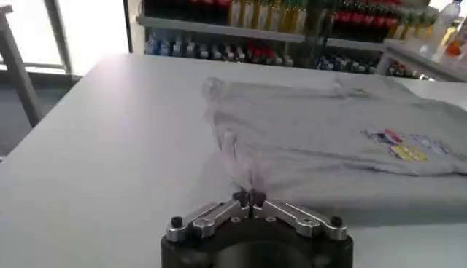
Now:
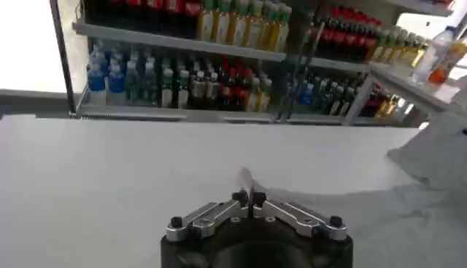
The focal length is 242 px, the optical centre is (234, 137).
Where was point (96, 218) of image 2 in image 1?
[153, 86]
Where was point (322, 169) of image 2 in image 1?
[288, 85]
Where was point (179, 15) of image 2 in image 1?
[213, 5]
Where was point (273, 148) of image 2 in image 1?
[258, 74]
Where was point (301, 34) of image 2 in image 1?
[317, 17]
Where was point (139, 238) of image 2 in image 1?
[172, 93]
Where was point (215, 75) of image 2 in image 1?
[243, 56]
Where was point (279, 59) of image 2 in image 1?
[299, 40]
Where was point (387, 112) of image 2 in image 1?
hidden
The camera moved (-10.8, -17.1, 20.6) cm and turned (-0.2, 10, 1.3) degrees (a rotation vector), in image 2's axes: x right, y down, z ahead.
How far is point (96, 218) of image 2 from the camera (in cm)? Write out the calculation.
Match in image 1: (153, 86)
Lens distortion: small
Without the rotation = (153, 86) rotated by (0.2, -10, -1.3) degrees = (101, 84)
Shift in y = 84 - 218 = -134 px
Pixels from centre = 84 - 137 = -53 px
Depth = (focal length * move down - pixels from centre * move ahead) / shift = (242 * (-17.1) - (-53) * 20.6) / (-134) = (-4138.2 - (-1091.8)) / (-134) = -3046.4 / (-134) = 22.7 cm
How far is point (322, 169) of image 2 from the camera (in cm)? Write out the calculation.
Match in image 1: (288, 85)
Lens distortion: small
Without the rotation = (288, 85) rotated by (0.2, -10, -1.3) degrees = (244, 85)
Shift in y = 85 - 169 = -84 px
Pixels from centre = 85 - 137 = -52 px
Depth = (focal length * move down - pixels from centre * move ahead) / shift = (242 * (-17.1) - (-52) * 20.6) / (-84) = (-4138.2 - (-1071.2)) / (-84) = -3067 / (-84) = 36.5 cm
